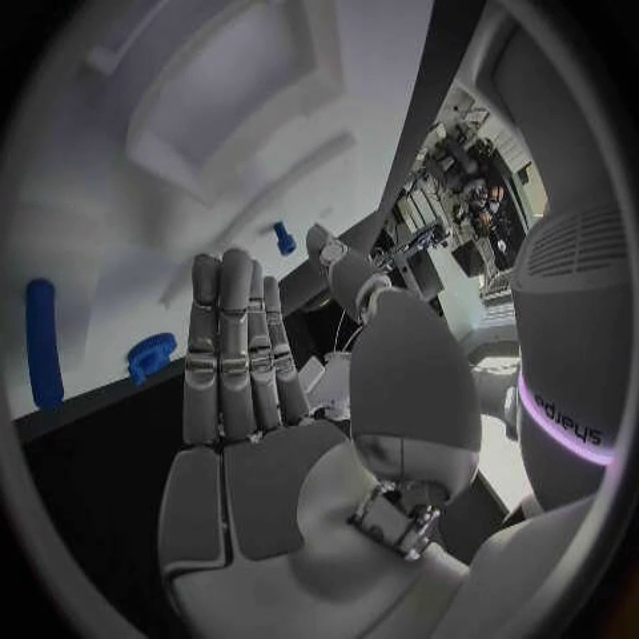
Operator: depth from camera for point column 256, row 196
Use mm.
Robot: Approximately 96 millimeters
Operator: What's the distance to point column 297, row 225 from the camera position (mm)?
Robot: Approximately 153 millimeters
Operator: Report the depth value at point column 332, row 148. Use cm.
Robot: Approximately 9.4 centimeters
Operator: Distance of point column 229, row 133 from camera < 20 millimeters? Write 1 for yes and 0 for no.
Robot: 0
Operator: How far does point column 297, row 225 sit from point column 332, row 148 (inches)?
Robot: Approximately 2.7 inches
